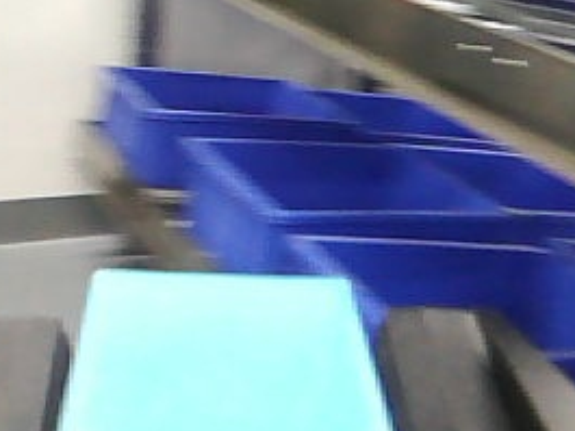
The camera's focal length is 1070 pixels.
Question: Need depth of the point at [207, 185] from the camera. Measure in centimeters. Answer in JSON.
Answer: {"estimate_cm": 181.6}

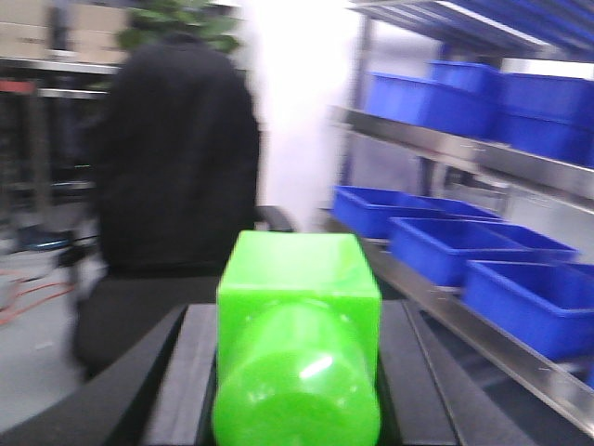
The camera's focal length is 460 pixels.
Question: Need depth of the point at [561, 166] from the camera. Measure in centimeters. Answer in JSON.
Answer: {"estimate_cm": 126.9}

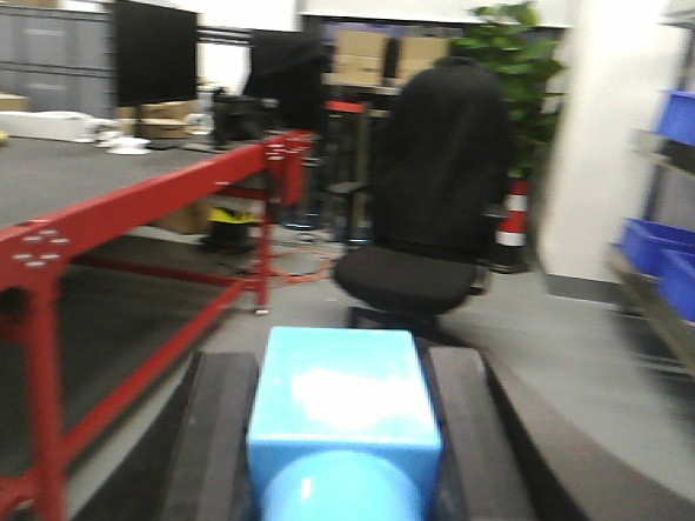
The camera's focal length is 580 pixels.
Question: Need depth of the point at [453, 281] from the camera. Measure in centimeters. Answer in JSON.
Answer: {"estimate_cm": 201.9}

